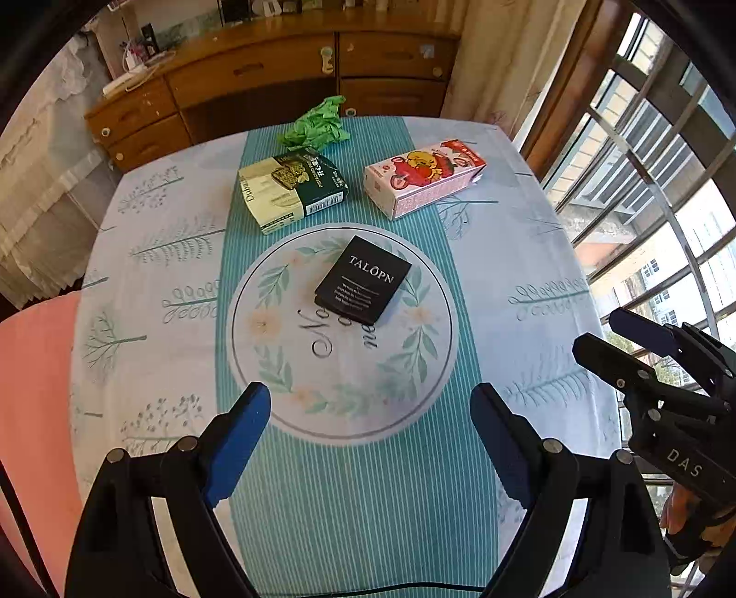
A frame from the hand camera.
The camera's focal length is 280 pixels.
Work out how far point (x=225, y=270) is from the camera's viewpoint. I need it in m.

0.253

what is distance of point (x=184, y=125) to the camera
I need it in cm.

60.7

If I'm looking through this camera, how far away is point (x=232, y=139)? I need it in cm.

32.6

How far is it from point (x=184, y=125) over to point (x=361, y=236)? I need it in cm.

82.9

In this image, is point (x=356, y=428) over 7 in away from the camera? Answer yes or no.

Yes

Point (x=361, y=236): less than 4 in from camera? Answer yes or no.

No

